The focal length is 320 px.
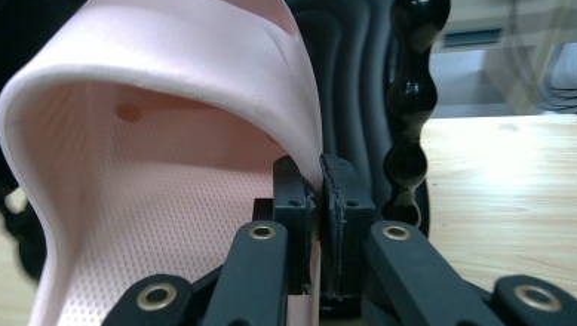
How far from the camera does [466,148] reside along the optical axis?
0.410 metres

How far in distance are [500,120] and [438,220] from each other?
0.730ft

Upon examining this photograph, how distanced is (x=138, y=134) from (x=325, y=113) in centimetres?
12.5

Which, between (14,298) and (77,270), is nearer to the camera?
(77,270)

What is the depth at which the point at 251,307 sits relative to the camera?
0.051 m

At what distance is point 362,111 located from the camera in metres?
0.224

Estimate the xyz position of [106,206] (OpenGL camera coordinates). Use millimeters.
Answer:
(-91, -22, -159)

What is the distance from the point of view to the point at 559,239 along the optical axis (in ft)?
0.947

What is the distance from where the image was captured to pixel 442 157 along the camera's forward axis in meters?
0.402

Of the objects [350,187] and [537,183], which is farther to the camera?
[537,183]

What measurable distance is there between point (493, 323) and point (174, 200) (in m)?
0.146

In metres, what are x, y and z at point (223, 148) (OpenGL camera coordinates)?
(-0.037, 0.008, -0.183)

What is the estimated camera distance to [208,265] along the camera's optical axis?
14.1 cm

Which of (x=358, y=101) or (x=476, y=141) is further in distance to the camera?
(x=476, y=141)

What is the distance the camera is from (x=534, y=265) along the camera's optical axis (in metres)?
0.271

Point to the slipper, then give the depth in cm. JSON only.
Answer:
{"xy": [152, 131], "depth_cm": 18.3}

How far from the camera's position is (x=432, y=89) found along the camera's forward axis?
104mm
